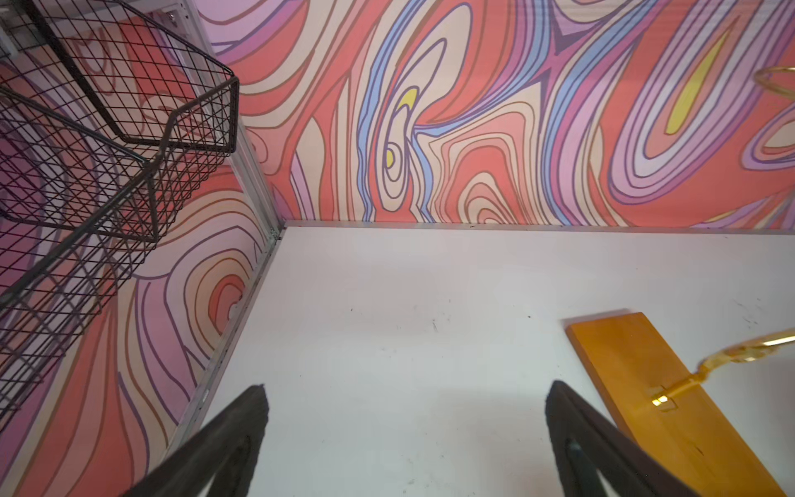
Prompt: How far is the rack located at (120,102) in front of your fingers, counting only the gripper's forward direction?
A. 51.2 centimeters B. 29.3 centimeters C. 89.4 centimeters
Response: B

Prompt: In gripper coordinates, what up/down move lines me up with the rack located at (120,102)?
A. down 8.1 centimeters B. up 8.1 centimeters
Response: B

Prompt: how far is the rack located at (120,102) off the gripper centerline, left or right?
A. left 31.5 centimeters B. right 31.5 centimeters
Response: A

